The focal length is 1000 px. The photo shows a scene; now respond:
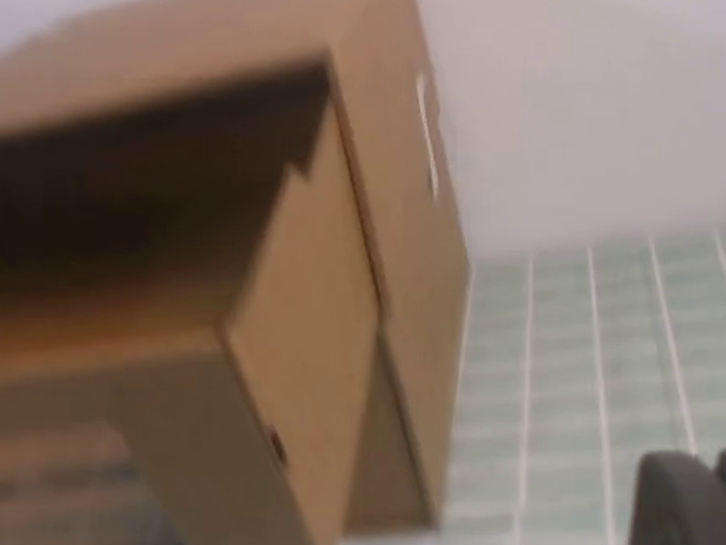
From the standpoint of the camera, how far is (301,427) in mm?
345

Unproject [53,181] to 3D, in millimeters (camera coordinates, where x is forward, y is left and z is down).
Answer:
(621, 191, -56)

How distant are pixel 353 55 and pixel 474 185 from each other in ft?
1.062

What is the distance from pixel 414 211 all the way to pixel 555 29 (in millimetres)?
218

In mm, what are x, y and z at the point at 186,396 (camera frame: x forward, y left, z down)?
(304, 54, 38)

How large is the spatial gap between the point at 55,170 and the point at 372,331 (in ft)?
0.837

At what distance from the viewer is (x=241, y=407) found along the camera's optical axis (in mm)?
304

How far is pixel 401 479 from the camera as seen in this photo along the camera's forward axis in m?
0.550

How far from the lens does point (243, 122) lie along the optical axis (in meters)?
0.583

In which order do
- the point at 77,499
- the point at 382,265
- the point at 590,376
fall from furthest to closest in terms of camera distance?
1. the point at 590,376
2. the point at 382,265
3. the point at 77,499

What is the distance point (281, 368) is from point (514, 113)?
1.575ft

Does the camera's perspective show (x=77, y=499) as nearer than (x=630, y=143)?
Yes

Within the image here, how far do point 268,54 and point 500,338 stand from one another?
32.3 cm

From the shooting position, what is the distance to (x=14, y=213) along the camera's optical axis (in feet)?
2.088

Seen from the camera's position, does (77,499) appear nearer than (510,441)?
Yes

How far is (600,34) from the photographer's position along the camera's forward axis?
73.2cm

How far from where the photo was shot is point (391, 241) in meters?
0.524

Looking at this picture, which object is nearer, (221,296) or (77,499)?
(77,499)

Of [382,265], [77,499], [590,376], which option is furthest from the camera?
[590,376]

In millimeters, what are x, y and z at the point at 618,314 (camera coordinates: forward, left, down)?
(711, -179, 30)

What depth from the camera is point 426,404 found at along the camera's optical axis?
56.9 cm

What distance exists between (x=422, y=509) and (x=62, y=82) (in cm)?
30.8

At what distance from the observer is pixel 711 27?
0.720 meters
